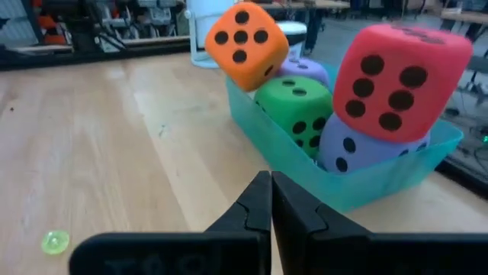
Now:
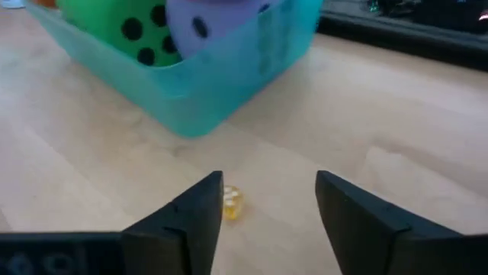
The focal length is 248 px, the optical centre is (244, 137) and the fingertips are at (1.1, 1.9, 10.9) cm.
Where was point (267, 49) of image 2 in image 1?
[393, 176]
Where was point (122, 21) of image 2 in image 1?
[297, 121]
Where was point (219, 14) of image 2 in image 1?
[369, 145]
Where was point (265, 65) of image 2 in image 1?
[386, 185]
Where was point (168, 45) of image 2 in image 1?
[313, 141]
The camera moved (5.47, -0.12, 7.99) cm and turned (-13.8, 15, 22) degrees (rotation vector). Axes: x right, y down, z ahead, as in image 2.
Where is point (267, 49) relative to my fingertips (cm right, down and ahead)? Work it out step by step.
Match in image 1: (393, 176)
Lens distortion: small
Without the rotation = (393, 176) rotated by (13.8, -15, -22) degrees = (310, 75)
Parallax in x = 310 − 267 = 43 px
Pixels from centre = 310 − 244 = 66 px
Depth = (focal length × move right − pixels from centre × move ahead) ÷ parallax = (248 × 5.47 − 66 × 7.99) ÷ 43 = (1356.56 − 527.34) ÷ 43 = 829.22 ÷ 43 = 19.3 cm
Right of the camera = (x − centre x) × depth ÷ focal length = (267 − 244) × 19.3 ÷ 248 = 1.8 cm
Down from the camera = (y − centre y) × depth ÷ focal length = (49 − 137) × 19.3 ÷ 248 = -6.8 cm
Offset = (right, down, depth) − fingertips = (1.8, -6.8, 19.3) − (1.1, 1.9, 10.9) = (0.7, -8.7, 8.4) cm
Between the fingers? no
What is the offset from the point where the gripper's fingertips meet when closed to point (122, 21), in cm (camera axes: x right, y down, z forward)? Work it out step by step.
Match in image 1: (297, 121)
Lens distortion: small
Without the rotation = (297, 121) rotated by (13.8, -15, -22) degrees = (212, 54)
Parallax in x = 212 − 122 = 90 px
Pixels from centre = 212 − 244 = -32 px
Depth = (focal length × move right − pixels from centre × move ahead) ÷ parallax = (248 × 5.47 − (-32) × 7.99) ÷ 90 = (1356.56 − (-255.68)) ÷ 90 = 1612.24 ÷ 90 = 17.9 cm
Right of the camera ≈ -8.9 cm
Down from the camera ≈ -8.6 cm
Offset = (right, down, depth) − fingertips = (-8.9, -8.6, 17.9) − (1.1, 1.9, 10.9) = (-10.0, -10.5, 7.0) cm
Between the fingers? no
